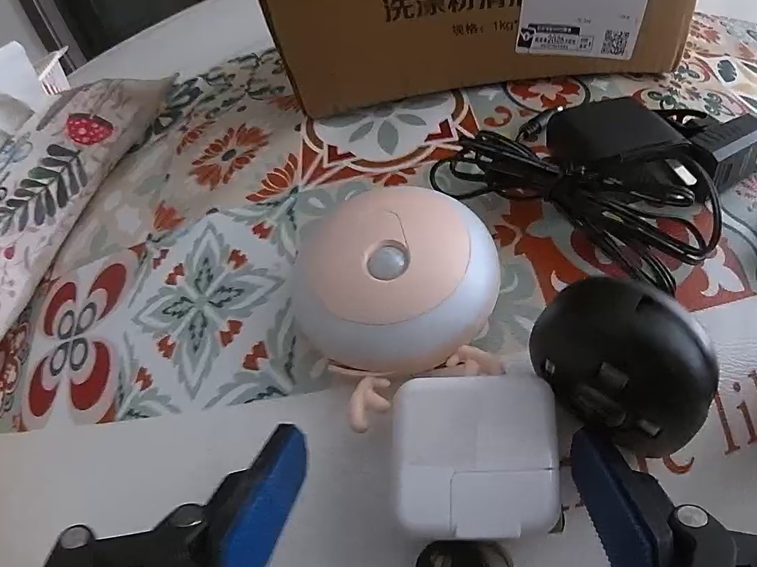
The true width of the white power adapter at pixel [475, 441] is 4 cm.
The white power adapter at pixel [475, 441] appears at a camera distance of 11 cm.
